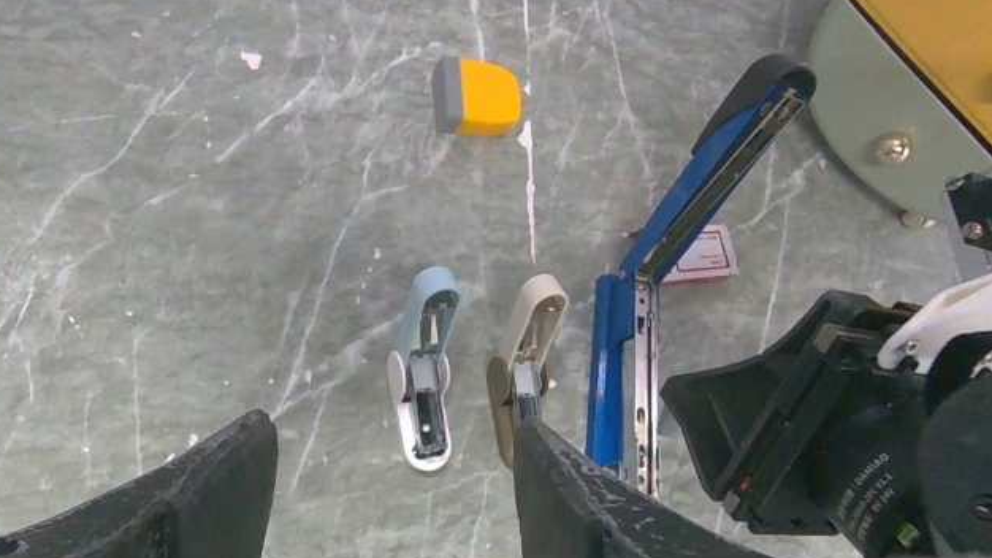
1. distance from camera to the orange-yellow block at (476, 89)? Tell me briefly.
Estimated at 418 millimeters.
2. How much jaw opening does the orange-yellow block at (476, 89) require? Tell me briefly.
Maybe 55 millimeters.
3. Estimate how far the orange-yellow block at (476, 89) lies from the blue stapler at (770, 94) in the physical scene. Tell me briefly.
166 millimeters
